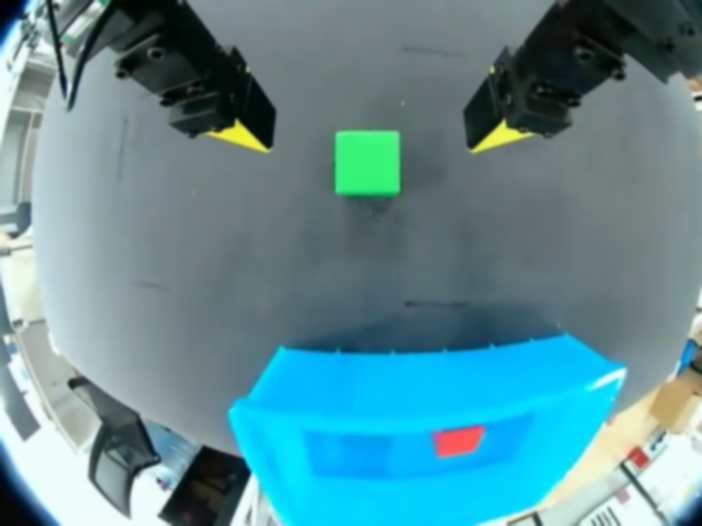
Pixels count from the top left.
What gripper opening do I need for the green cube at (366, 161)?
3.0 cm
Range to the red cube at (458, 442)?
13.0 cm
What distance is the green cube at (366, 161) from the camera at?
11.6 cm
